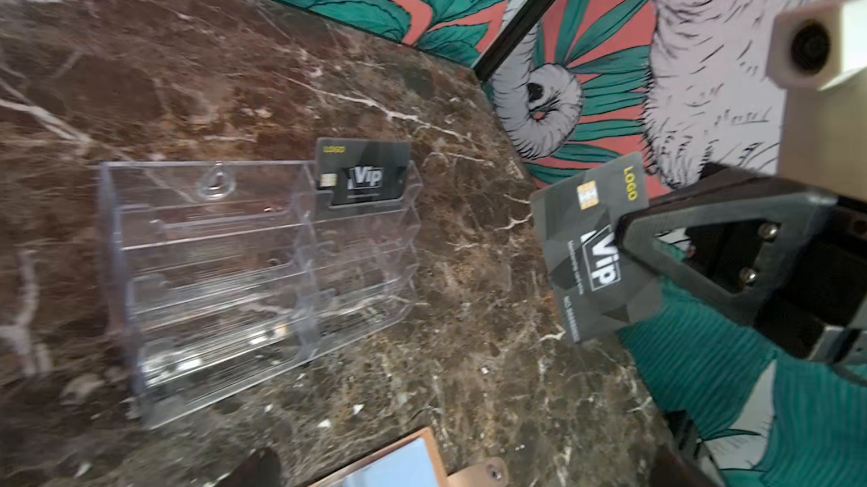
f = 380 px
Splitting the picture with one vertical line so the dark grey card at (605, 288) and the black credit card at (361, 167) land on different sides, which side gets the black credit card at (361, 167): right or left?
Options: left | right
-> left
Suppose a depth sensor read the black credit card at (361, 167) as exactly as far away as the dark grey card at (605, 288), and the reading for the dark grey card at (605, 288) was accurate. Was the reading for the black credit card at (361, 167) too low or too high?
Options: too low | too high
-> too low
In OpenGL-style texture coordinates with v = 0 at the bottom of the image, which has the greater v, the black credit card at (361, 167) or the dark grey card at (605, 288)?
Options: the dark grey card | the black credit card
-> the black credit card
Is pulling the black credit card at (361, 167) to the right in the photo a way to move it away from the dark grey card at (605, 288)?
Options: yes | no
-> no
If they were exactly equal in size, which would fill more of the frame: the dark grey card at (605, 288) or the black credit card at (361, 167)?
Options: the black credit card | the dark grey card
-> the dark grey card
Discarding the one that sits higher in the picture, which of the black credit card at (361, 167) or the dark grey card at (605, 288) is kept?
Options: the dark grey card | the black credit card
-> the dark grey card
